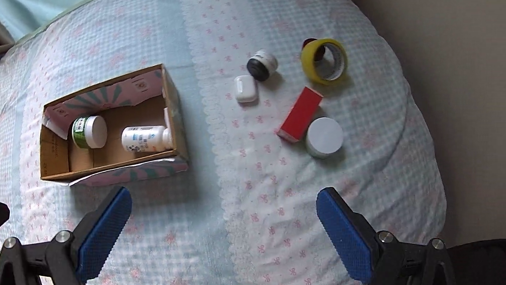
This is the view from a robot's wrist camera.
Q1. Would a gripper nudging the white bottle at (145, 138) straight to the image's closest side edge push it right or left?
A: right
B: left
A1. B: left

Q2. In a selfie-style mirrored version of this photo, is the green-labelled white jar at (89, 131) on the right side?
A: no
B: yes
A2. B: yes

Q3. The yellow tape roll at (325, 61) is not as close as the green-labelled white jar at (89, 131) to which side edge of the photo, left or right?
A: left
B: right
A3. A: left

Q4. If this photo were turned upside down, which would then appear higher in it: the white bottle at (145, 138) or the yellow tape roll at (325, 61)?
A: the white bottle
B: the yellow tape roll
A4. A: the white bottle

